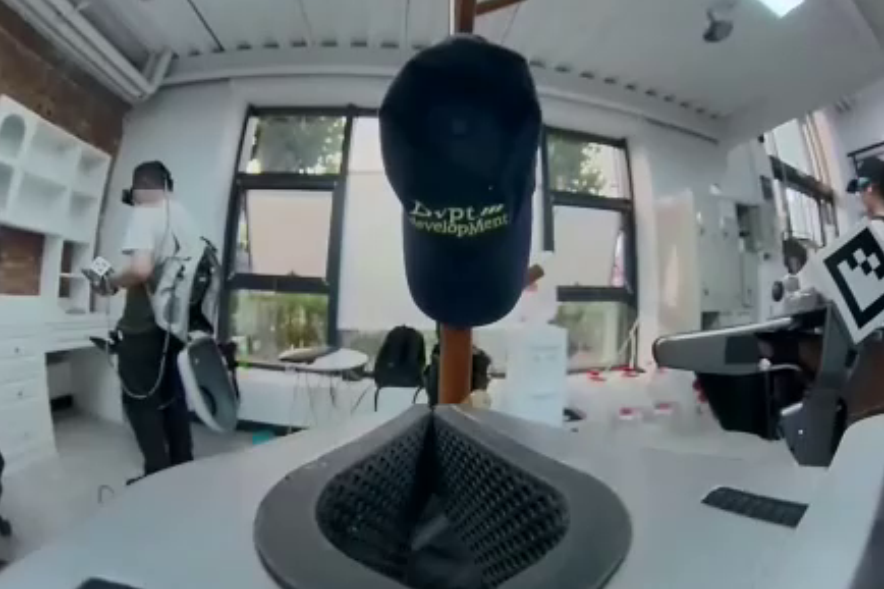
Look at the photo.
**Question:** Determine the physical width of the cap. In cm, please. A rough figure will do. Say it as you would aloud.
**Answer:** twelve centimetres

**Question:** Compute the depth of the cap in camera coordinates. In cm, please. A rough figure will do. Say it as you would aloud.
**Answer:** twenty-five centimetres

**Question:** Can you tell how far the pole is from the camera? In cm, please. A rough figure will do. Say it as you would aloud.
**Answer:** twenty-nine centimetres

